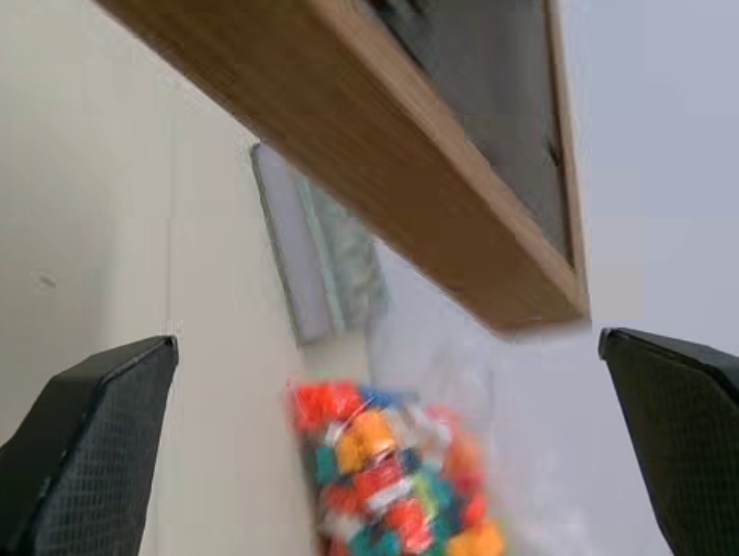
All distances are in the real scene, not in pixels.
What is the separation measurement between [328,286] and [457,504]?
0.652 ft

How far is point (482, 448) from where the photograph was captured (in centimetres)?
52.0

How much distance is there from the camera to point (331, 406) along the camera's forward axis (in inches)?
17.00

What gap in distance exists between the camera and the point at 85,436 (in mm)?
65

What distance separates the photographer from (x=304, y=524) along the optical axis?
0.407m

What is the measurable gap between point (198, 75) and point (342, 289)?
0.448 m

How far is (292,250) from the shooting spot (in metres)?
0.526

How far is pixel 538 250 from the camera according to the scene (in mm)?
128

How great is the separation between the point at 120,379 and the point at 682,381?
2.81 inches

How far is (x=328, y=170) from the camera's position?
10.2 centimetres

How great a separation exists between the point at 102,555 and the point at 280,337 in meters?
0.423

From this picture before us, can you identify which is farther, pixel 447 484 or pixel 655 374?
pixel 447 484

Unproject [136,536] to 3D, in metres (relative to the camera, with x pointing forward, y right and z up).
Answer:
(0.082, -0.031, -0.035)

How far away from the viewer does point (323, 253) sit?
1.741 feet

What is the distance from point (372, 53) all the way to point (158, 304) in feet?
0.856

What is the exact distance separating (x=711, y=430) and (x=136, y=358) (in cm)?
7.3

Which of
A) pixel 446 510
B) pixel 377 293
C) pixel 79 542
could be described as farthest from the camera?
pixel 377 293

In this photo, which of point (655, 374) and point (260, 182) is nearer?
point (655, 374)

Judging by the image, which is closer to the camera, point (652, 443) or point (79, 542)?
point (79, 542)

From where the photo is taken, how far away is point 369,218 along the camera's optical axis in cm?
11.2

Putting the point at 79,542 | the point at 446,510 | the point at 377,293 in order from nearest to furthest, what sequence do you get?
the point at 79,542 < the point at 446,510 < the point at 377,293

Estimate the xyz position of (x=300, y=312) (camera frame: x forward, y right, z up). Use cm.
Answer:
(51.6, -5.7, -2.8)

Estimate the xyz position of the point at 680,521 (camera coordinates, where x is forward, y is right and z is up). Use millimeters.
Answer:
(84, 41, -32)
